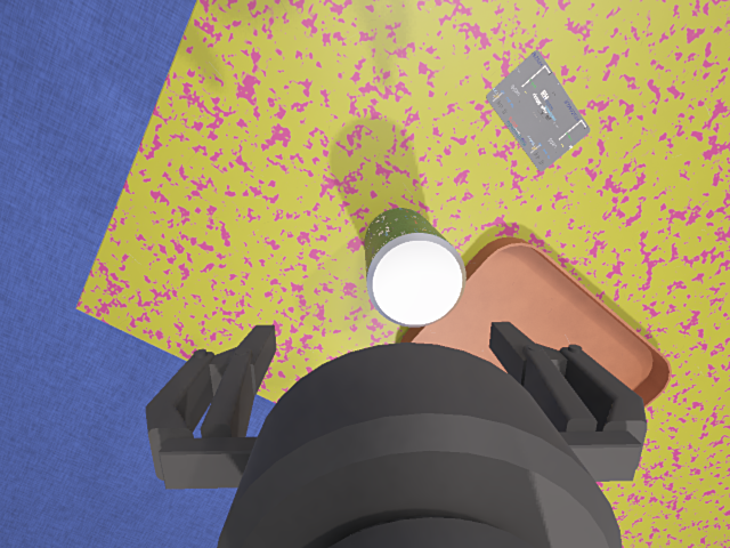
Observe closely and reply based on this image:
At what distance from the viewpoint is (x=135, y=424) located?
151.0 centimetres

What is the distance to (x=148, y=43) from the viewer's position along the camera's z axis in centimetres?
110.0

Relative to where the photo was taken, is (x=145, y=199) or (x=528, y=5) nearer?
(x=528, y=5)

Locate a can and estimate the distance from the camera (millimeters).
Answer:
[412, 270], 242 millimeters

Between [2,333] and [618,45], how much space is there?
192.1cm

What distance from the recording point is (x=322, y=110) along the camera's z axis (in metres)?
0.324

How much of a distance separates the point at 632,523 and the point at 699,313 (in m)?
0.292

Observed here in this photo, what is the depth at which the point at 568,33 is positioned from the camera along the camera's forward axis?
1.013 feet

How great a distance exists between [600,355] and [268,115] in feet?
1.341

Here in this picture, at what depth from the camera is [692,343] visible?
399 millimetres

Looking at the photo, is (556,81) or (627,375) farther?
(627,375)

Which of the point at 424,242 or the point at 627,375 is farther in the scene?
the point at 627,375

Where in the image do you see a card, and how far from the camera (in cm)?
(538, 111), 32.6 cm

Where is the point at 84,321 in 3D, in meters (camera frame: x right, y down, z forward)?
(-1.022, 0.173, 1.369)

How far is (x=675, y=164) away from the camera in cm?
34.2

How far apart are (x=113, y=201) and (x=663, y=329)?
4.766 ft

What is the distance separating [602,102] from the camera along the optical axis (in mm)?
325

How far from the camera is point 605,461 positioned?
3.80 inches

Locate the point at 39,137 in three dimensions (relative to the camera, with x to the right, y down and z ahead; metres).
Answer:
(-1.020, -0.427, 1.175)
